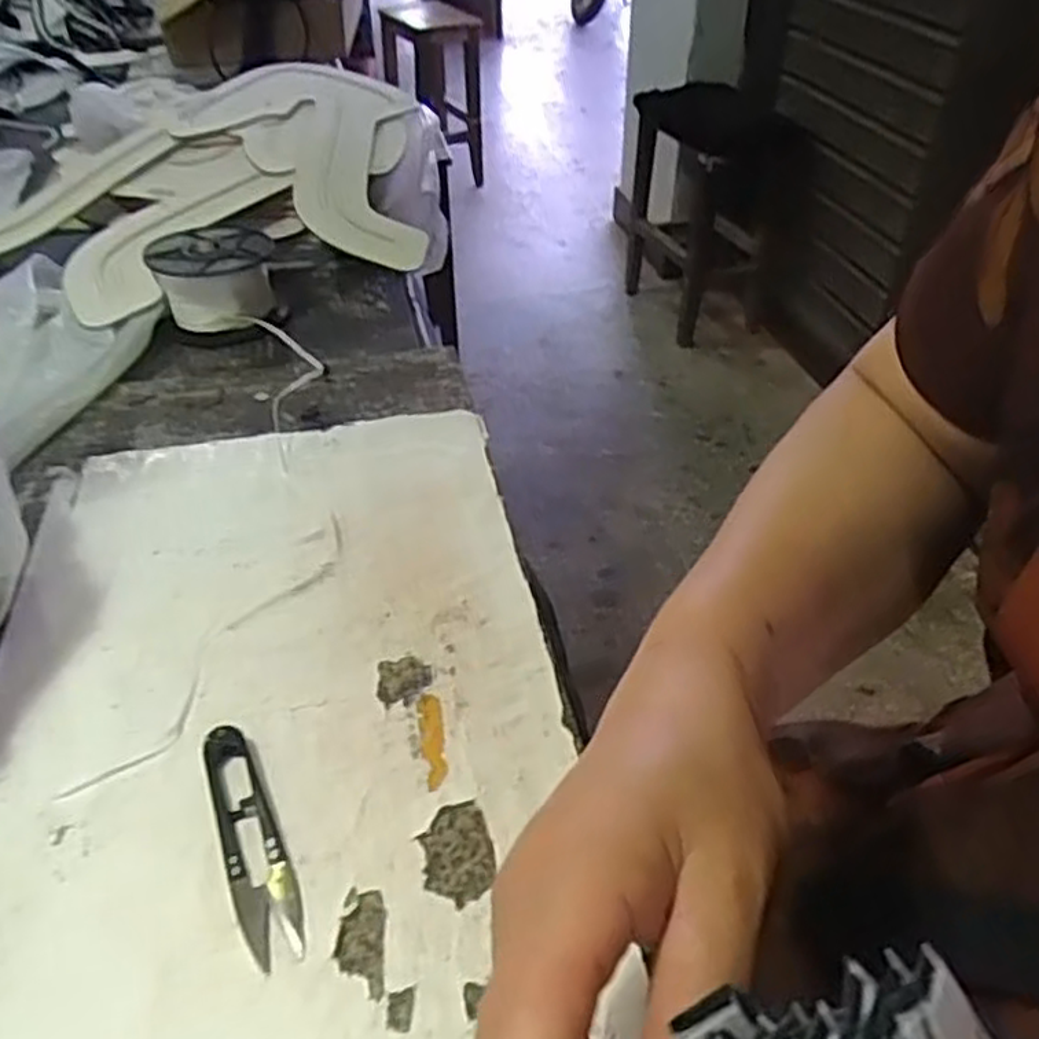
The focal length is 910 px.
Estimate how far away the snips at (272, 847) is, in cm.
35.0
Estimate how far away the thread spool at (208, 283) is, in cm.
70.1
